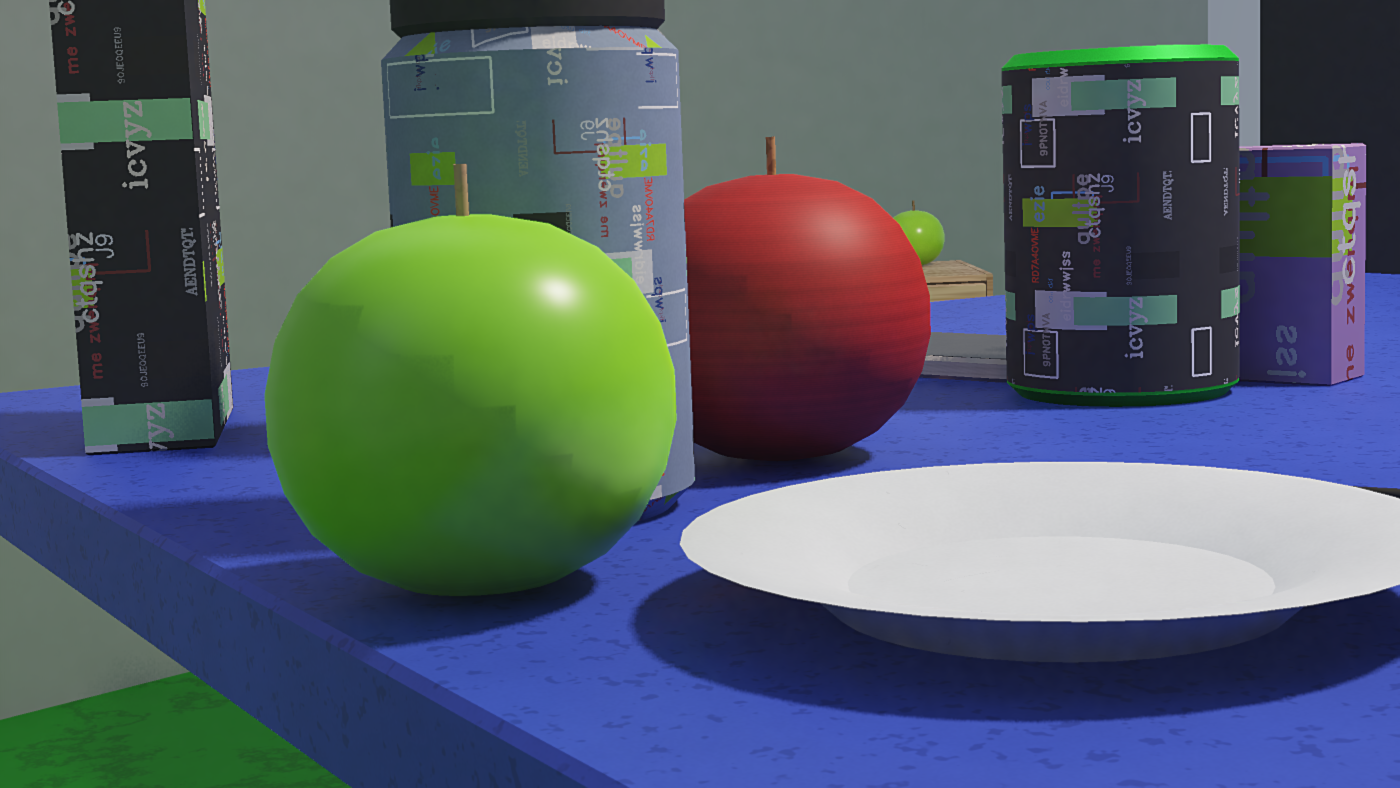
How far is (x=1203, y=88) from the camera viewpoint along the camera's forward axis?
59.2cm

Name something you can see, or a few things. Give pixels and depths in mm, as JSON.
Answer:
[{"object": "can", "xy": [1121, 224], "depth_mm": 593}]

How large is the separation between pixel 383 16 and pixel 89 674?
1.210m

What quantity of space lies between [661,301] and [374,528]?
0.112 metres

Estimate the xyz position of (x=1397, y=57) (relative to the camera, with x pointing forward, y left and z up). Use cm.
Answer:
(102.6, -36.7, 17.7)

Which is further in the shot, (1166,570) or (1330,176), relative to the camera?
(1330,176)

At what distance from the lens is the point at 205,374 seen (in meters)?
0.587

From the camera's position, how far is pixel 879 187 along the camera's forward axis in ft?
14.383

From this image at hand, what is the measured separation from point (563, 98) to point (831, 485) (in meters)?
0.103

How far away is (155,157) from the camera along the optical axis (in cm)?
57.7

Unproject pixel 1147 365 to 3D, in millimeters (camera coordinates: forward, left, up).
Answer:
(598, -137, 9)

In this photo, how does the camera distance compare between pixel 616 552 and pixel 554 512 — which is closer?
pixel 554 512

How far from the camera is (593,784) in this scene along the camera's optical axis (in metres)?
0.275

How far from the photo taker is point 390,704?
33.8cm

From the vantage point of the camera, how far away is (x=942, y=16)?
4.509 m

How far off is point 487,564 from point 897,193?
4.128m

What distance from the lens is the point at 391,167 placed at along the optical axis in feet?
1.475

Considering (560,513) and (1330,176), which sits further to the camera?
(1330,176)
